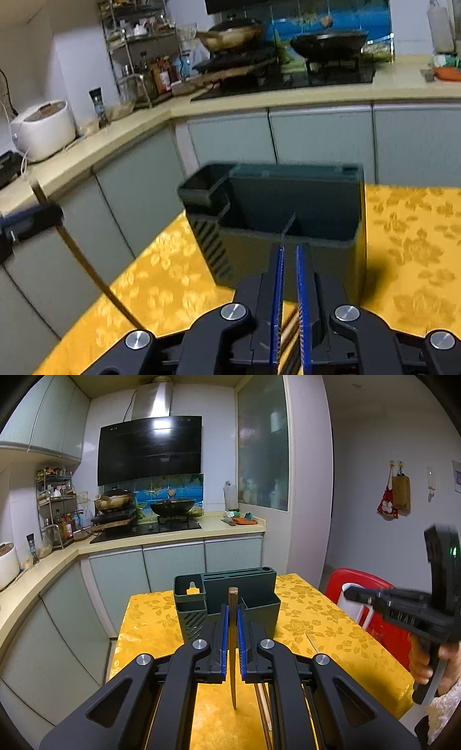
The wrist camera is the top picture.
[request] Compare the holder at 278,221 with the surface at 269,22: which one is closer to the camera?
[reply] The holder at 278,221 is in front.
[request] Compare the surface at 141,148 with the yellow tablecloth at 441,265: which one is closer to the camera?
[reply] The yellow tablecloth at 441,265 is in front.
[request] Compare the surface at 37,189 with the surface at 101,128: which one is closer to the camera?
[reply] The surface at 37,189 is in front.
[request] Compare the surface at 96,343 with the surface at 151,122: which one is closer to the camera?
[reply] The surface at 96,343 is in front.
[request] What's the distance from my viewpoint to the surface at 292,88? (in cm) A rough figure will do.
[reply] Maybe 103 cm.
[request] Give an estimate of the distance between the yellow tablecloth at 441,265 and the holder at 278,221. (in cm) A rough figure will do.
[reply] Best guess: 23 cm.
